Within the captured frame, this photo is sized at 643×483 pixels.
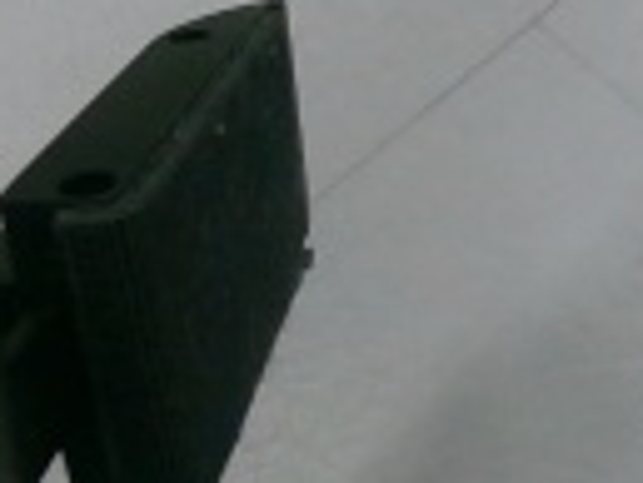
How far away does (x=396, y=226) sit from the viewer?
154mm

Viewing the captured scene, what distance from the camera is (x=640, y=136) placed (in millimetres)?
151

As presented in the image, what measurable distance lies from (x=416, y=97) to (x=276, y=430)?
2.07 inches

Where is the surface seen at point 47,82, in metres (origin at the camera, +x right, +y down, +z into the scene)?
(-0.041, -0.025, 0.179)

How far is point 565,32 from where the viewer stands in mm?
161

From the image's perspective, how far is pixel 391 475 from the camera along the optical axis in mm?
140

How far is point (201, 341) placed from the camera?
0.302 feet

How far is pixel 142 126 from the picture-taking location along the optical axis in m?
0.091

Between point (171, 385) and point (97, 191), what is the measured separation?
1.6 cm

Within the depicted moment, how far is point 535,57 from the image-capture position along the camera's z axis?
0.161 m

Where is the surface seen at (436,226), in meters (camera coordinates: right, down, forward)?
(0.016, -0.002, 0.153)

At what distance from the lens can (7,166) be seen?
174 mm

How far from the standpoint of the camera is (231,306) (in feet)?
0.324

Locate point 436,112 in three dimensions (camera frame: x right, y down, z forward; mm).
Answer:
(17, -19, 161)
